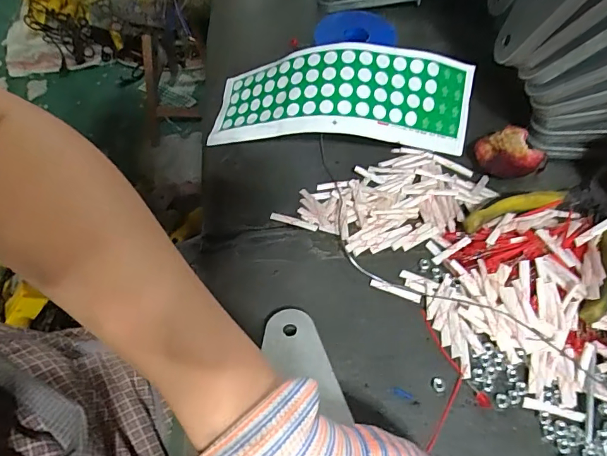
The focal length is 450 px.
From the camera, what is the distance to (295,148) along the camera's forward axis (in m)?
0.368

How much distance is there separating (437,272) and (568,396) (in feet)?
0.326

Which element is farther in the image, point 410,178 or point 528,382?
point 410,178

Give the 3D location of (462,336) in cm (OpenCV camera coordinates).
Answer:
(9.6, 6.5, 26.9)

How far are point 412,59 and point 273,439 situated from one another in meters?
0.290

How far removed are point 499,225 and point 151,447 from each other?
32.1 cm

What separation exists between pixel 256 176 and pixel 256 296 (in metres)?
0.104

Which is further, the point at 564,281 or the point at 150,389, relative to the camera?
the point at 150,389

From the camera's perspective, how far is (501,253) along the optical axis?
0.297 metres

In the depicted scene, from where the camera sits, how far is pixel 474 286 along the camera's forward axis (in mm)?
279

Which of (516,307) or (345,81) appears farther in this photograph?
(345,81)

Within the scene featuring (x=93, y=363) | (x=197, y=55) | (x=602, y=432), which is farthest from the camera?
(x=197, y=55)

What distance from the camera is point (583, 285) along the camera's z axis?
10.71 inches

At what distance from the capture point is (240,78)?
38.2cm

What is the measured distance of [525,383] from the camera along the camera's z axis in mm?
254

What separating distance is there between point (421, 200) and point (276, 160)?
11.8cm

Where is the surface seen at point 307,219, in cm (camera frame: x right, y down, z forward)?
(0.3, -0.6, 32.1)

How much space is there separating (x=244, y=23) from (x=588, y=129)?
20.08 inches

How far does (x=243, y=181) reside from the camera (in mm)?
344

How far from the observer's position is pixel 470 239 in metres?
0.303

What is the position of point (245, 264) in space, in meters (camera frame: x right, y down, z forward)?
(-0.039, 0.024, 0.301)

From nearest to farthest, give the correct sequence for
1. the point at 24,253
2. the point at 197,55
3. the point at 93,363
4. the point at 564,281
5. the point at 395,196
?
the point at 24,253
the point at 564,281
the point at 395,196
the point at 93,363
the point at 197,55

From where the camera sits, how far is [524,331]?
0.264 m
